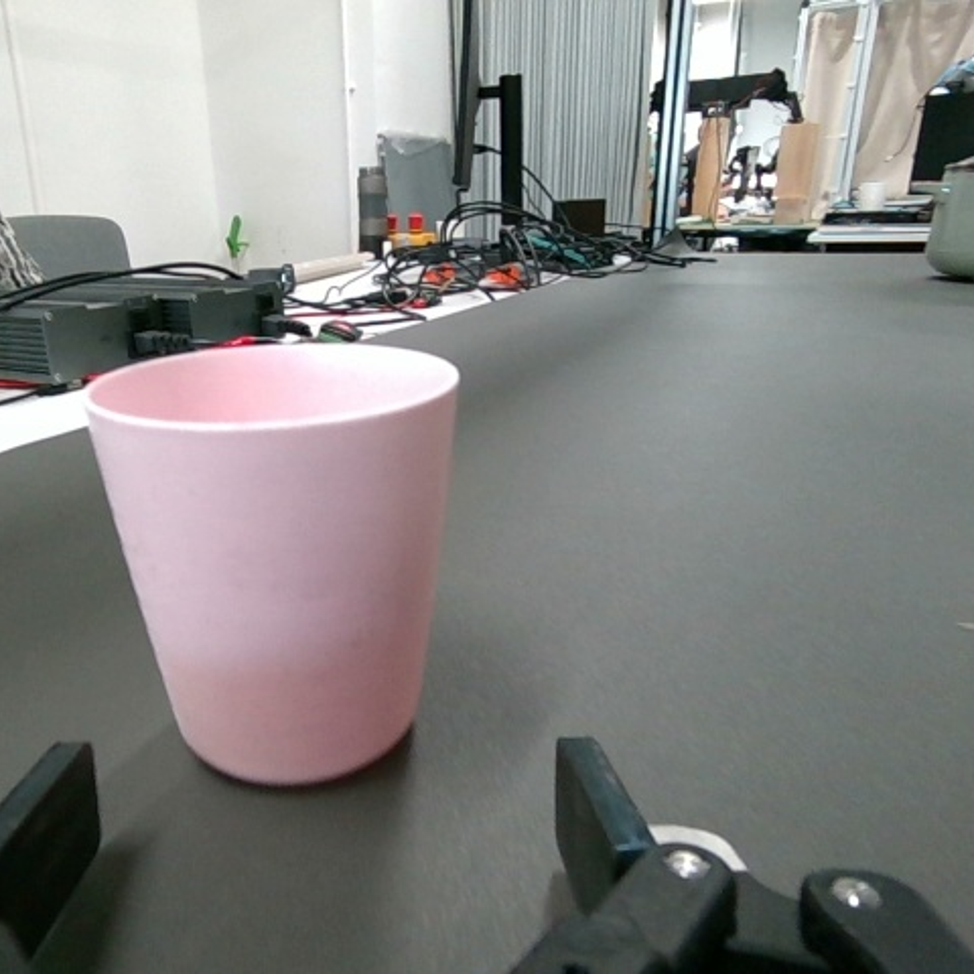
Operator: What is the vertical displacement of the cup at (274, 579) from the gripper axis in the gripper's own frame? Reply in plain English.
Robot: In the wrist camera image, the vertical offset of the cup at (274, 579) from the gripper's pointing line is 0.050 meters up.
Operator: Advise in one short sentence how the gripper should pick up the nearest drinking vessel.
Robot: Close the jaws gently around its sides and keep it upright while lifting.
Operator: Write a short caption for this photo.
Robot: Pink cup before a robot gripper
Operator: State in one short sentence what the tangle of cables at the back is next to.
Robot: The tangle of cables is next to the black monitor stand.
